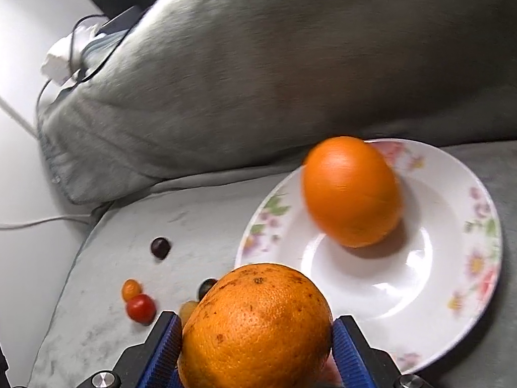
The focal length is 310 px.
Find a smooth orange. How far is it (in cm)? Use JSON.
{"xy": [350, 192], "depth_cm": 17.2}
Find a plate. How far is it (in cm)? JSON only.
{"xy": [443, 306], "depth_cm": 14.3}
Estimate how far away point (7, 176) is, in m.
0.388
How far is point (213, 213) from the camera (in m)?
0.332
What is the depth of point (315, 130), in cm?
24.8
